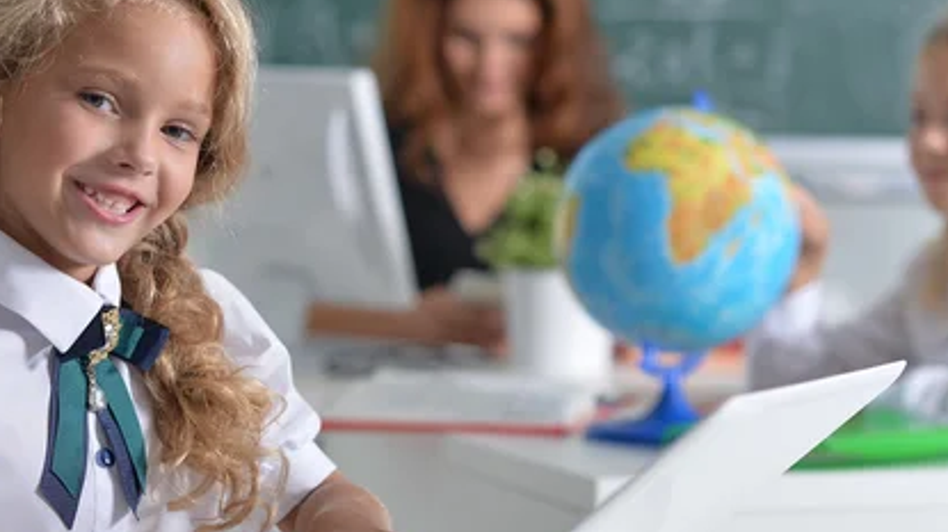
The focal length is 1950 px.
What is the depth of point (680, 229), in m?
2.26
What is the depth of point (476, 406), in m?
2.53
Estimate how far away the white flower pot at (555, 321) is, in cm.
302.9
